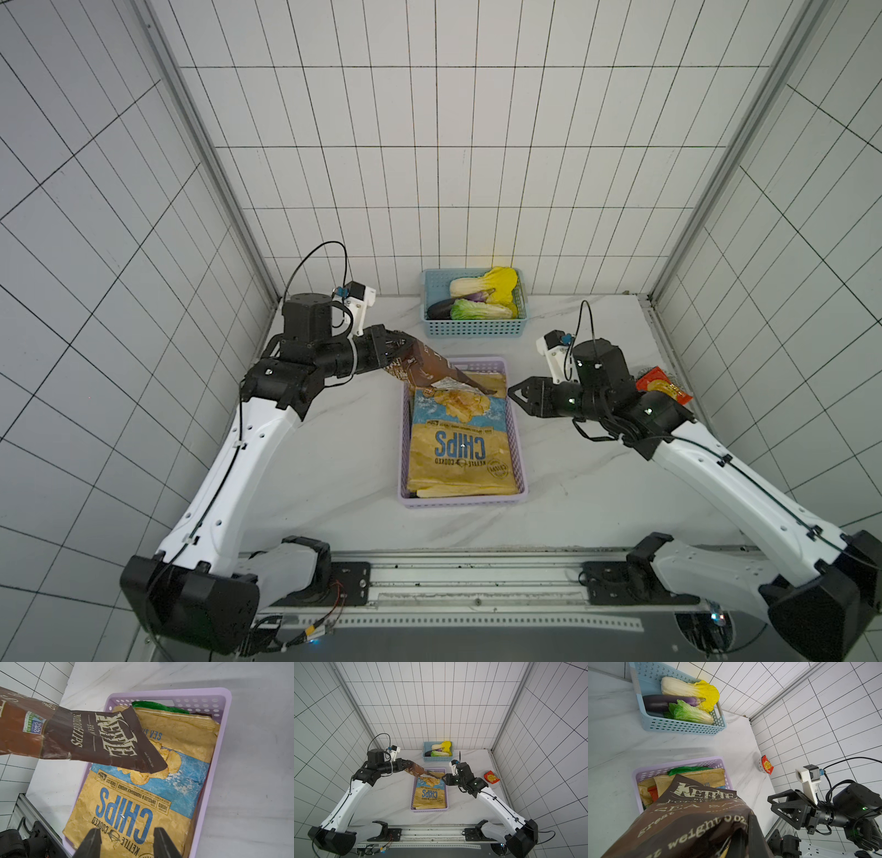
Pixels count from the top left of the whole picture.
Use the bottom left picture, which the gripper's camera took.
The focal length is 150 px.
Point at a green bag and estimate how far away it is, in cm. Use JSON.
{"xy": [152, 705], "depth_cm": 30.6}
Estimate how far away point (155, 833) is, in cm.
9.1
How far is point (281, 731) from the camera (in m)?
0.239
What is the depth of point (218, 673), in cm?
31.9
